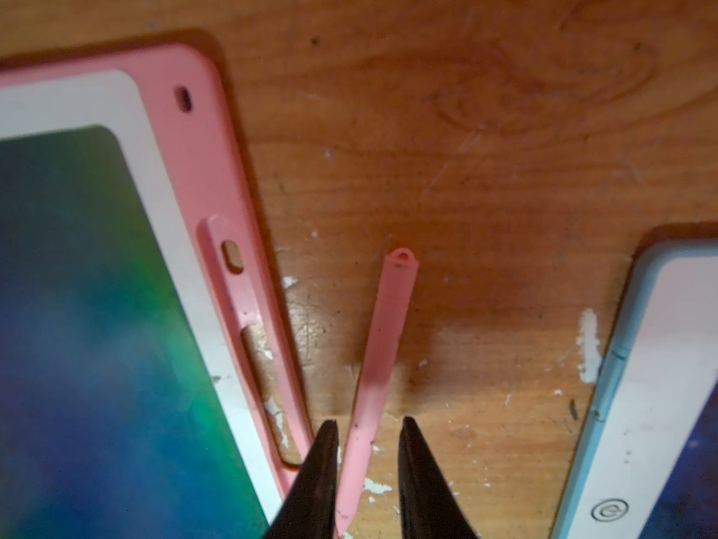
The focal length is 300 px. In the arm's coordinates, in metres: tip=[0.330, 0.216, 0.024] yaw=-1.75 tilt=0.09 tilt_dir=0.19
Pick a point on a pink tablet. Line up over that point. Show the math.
Pink tablet: at (104, 403)
Where the gripper would land: (373, 438)
Offset right in the picture ≈ -0.090 m
Offset up in the picture ≈ 0.005 m
Picture right, in the arm's axes = (cos(yaw), sin(yaw)) = (cos(-1.75), sin(-1.75)) = (-0.178, -0.984)
Picture up, in the arm's axes = (-sin(yaw), cos(yaw)) = (0.984, -0.178)
Move = offset right × picture right + offset up × picture up = -0.090 × (-0.178, -0.984) + 0.005 × (0.984, -0.178) = (0.021, 0.088) m
New position = tip + move = (0.330, 0.216) + (0.021, 0.088) = (0.351, 0.304) m
Length of the move = √(0.021² + 0.088²) = 0.090 m
Lined up before moving (within 0.02 m)? 0.090 ≥ 0.02, so no
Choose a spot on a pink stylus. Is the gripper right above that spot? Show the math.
Pink stylus: at (401, 265)
Where the gripper would land: (373, 438)
Offset right in the picture ≈ 0.007 m
Offset up in the picture ≈ 0.053 m
Picture right, in the arm's axes = (cos(yaw), sin(yaw)) = (cos(-1.75), sin(-1.75)) = (-0.178, -0.984)
Picture up, in the arm's axes = (-sin(yaw), cos(yaw)) = (0.984, -0.178)
Move = offset right × picture right + offset up × picture up = 0.007 × (-0.178, -0.984) + 0.053 × (0.984, -0.178) = (0.051, -0.016) m
New position = tip + move = (0.330, 0.216) + (0.051, -0.016) = (0.381, 0.200) m
Length of the move = √(0.051² + (-0.016)²) = 0.053 m
Lined up (within 0.02 m)? 0.053 ≥ 0.02, so no
